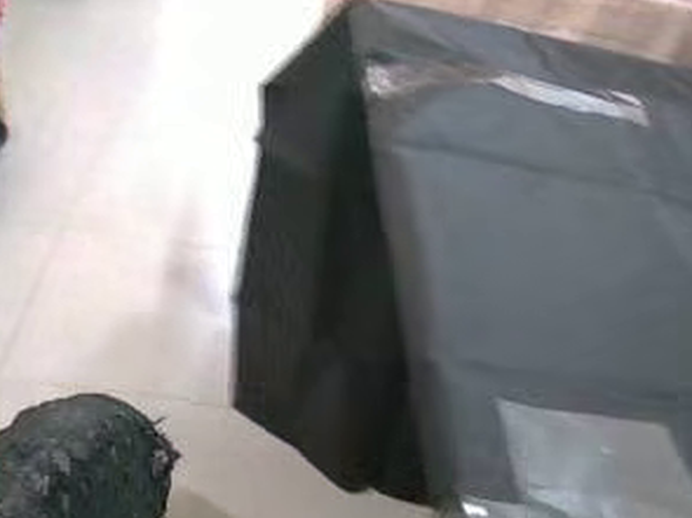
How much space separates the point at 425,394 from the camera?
0.29 meters

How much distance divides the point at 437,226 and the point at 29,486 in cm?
32.8

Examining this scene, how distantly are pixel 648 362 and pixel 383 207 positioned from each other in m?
0.15

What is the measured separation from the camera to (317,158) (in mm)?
823

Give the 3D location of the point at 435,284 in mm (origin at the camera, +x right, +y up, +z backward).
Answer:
(33, -10, -350)

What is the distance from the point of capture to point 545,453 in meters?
0.26

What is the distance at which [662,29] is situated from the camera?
4.248 feet

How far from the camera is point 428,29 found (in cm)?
73.0

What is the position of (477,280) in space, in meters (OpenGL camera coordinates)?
(0.049, -0.008, -0.357)

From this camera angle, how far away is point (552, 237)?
1.322ft

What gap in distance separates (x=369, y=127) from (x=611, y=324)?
215mm

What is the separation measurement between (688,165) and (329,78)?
339mm

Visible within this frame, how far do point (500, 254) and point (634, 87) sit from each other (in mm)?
359

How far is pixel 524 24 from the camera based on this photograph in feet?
4.19

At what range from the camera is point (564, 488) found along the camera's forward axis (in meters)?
0.25

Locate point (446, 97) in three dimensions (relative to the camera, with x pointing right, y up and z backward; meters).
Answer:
(0.059, 0.092, -0.558)

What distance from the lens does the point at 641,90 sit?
68.2 cm

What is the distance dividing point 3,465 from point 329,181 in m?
0.75
